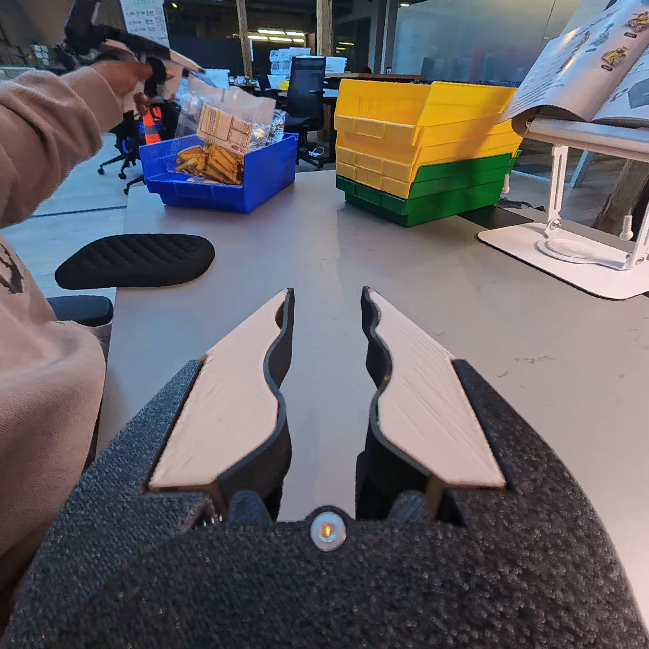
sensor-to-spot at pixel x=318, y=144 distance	429.9 cm
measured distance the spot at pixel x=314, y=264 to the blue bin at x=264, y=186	29.9 cm
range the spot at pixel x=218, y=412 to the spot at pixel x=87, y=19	68.8 cm
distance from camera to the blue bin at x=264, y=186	64.6 cm
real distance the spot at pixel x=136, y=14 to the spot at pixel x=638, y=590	274.3 cm
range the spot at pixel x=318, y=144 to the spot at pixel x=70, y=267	455.9 cm
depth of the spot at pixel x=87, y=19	47.3 cm
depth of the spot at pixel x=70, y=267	40.2 cm
